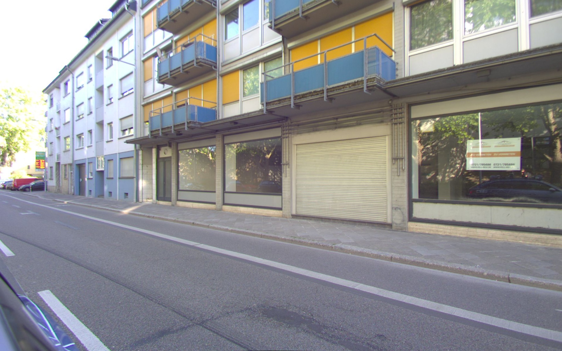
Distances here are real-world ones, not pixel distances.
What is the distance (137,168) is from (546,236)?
1947cm

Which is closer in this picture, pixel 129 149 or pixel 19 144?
pixel 129 149

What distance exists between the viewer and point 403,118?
7.84m

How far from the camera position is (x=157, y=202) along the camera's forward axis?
56.4 feet

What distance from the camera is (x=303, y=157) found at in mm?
10175

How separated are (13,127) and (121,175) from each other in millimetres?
72458

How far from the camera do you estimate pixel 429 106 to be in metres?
7.50

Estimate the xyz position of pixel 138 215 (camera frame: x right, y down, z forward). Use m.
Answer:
(-6.34, 1.81, 13.40)

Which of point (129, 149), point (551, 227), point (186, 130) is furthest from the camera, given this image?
point (129, 149)

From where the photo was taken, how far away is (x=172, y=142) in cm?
1595

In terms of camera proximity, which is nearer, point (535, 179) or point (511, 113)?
point (511, 113)

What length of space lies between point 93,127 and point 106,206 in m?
10.8

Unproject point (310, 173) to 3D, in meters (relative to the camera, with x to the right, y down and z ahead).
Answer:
(1.14, -0.05, 9.98)

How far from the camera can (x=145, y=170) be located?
733 inches

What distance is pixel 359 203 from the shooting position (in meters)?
8.82

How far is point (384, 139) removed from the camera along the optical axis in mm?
8317

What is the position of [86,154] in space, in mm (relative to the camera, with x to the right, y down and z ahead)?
(-16924, -1719, 26040)

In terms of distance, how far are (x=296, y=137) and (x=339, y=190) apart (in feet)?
8.13

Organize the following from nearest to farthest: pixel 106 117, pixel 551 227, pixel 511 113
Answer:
pixel 551 227 < pixel 511 113 < pixel 106 117

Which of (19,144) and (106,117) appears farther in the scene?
(19,144)

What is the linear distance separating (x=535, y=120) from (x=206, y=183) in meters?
14.6

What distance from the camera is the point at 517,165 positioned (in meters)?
6.38

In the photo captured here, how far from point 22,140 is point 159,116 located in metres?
82.7
